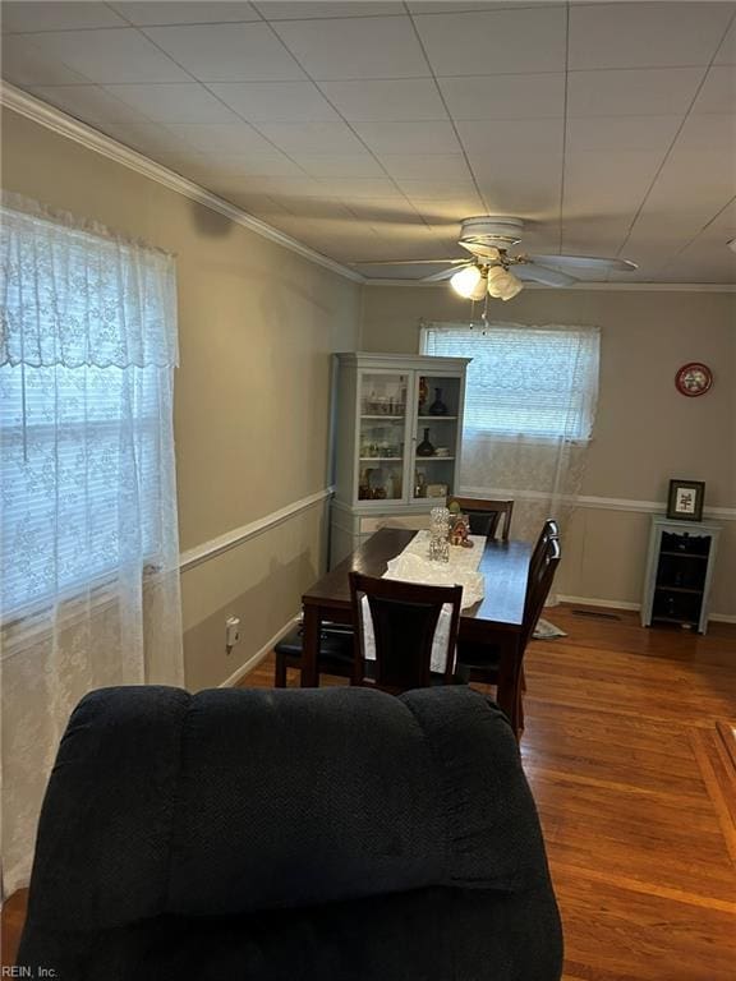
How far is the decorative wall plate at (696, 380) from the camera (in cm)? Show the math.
Edges: (674, 380), (713, 380)
True size ≈ 27.1 cm
Size in the image = 713 - 674 = 39 px
Focal length ≈ 700 px
Distance from the camera = focal length × true size / size in the image = 700 × 27.1 / 39 = 486.4 cm
